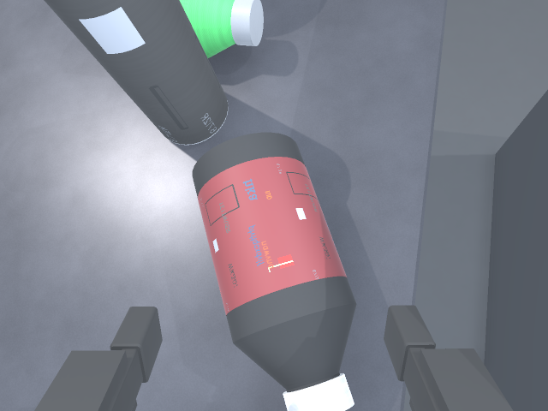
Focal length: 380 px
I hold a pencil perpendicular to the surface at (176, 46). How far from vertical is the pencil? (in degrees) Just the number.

90

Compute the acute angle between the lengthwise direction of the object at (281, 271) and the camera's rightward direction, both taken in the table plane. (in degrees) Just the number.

73

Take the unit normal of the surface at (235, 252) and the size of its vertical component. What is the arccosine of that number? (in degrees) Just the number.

26

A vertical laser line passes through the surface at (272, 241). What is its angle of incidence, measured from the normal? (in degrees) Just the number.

8

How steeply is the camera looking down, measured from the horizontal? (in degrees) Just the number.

68

